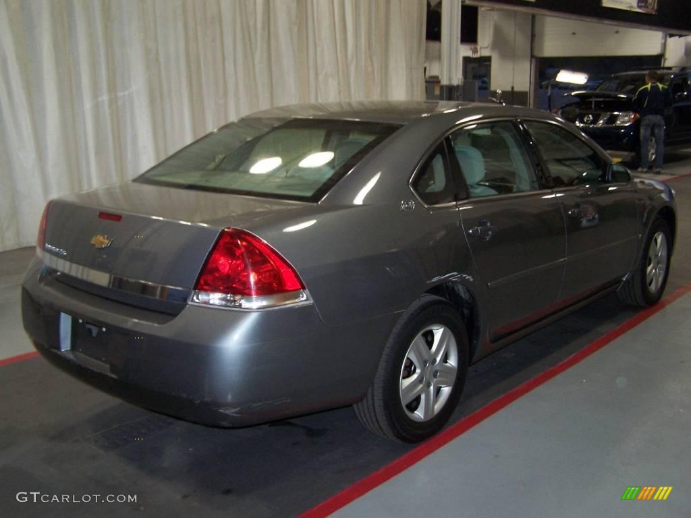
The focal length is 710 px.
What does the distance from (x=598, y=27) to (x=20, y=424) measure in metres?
22.4

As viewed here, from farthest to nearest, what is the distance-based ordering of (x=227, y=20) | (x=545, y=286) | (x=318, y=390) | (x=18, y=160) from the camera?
(x=227, y=20)
(x=18, y=160)
(x=545, y=286)
(x=318, y=390)

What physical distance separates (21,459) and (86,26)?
16.7 ft

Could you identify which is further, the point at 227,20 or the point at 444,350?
the point at 227,20

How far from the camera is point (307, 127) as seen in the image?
3.66m

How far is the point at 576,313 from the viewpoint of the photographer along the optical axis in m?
5.17

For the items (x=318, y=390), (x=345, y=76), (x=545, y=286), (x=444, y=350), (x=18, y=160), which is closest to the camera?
(x=318, y=390)

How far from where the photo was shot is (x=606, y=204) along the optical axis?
172 inches

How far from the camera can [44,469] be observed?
304cm

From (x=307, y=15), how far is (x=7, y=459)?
7.44 meters

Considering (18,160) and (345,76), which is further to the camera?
(345,76)

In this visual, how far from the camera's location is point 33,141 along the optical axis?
677 cm

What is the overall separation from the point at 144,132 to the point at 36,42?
1.41 metres

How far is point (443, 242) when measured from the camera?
3.18 m

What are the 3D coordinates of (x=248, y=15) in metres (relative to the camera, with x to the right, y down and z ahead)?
(-1.16, -2.91, 8.52)

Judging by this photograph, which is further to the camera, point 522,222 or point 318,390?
point 522,222

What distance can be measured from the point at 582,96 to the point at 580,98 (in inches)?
2.6

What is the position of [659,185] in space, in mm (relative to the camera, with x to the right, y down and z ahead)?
(2275, -535, 5156)

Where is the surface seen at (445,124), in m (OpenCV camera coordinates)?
(0.49, -0.65, 3.45)

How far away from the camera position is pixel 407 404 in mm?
3191

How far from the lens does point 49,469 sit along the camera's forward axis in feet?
9.95

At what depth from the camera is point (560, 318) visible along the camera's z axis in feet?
13.7

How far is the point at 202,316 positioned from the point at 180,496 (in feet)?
2.63
